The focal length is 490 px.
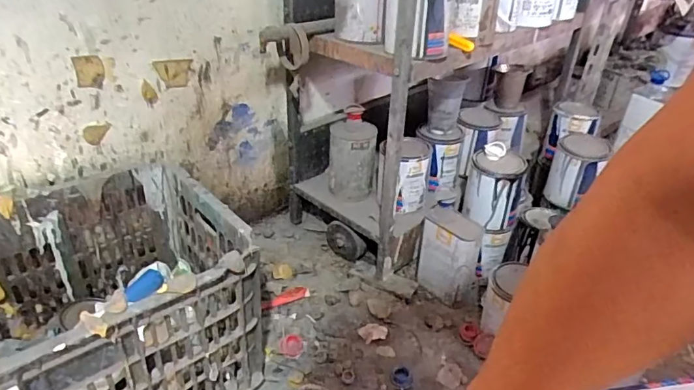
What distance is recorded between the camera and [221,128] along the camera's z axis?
0.998 metres

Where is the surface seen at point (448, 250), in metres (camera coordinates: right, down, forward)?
(0.192, 0.104, 0.921)

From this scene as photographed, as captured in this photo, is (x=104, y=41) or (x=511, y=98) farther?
(x=511, y=98)

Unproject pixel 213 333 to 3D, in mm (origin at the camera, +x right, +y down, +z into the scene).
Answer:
(-182, 189, 663)

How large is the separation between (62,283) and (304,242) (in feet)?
1.652

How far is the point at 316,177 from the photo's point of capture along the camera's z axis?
1.146m

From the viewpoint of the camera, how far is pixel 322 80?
1.120m

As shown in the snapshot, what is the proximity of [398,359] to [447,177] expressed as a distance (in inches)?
17.29

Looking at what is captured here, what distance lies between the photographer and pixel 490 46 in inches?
36.48

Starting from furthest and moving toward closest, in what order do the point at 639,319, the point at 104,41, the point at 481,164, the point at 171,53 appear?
the point at 481,164 > the point at 171,53 > the point at 104,41 > the point at 639,319

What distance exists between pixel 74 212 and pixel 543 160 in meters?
1.075

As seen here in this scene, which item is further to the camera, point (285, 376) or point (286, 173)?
point (286, 173)

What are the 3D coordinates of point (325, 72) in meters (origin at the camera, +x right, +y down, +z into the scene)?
(-0.048, -0.276, 1.091)

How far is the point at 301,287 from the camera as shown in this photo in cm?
101.2

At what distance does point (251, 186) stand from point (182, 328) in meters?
0.542

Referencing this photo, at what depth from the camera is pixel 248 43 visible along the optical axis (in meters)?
0.940

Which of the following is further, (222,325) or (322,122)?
(322,122)

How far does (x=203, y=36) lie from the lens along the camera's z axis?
34.54 inches

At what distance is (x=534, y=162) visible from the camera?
1.280 metres

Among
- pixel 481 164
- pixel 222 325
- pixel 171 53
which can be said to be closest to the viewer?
pixel 222 325

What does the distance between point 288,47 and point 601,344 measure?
774mm

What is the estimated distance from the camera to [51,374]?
518 millimetres

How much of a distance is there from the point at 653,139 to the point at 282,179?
3.249 feet
